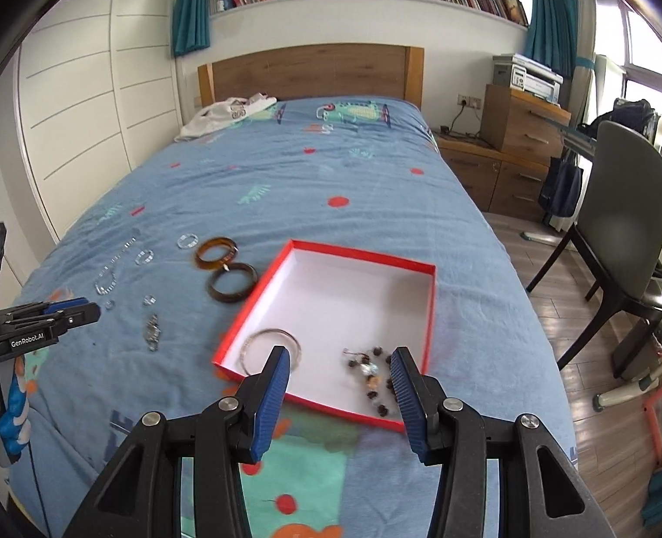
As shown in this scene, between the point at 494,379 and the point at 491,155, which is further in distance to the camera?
the point at 491,155

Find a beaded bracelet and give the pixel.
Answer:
(371,376)

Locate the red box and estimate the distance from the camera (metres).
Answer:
(364, 257), 0.355 metres

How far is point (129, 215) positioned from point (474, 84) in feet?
6.611

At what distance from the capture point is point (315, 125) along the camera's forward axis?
45.10 inches

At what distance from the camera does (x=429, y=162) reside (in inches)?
31.70

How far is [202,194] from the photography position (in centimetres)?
61.3

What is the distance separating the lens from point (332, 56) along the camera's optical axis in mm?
1322

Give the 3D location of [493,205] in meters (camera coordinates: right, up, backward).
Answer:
(1.045, 0.425, -1.483)

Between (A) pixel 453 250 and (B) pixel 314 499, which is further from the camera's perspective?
(A) pixel 453 250

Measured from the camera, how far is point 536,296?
0.971 m

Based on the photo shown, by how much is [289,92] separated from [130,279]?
1646 millimetres

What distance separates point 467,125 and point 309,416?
198.7 centimetres

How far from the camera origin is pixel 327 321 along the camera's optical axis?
0.321 metres

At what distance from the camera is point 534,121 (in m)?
1.056

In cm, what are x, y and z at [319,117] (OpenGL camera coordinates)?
(-6.6, 77.4, -121.5)

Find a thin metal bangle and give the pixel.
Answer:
(271, 348)

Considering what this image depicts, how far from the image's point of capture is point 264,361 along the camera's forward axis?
0.281 m

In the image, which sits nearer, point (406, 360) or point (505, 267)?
point (406, 360)

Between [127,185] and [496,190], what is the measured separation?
195.1 cm
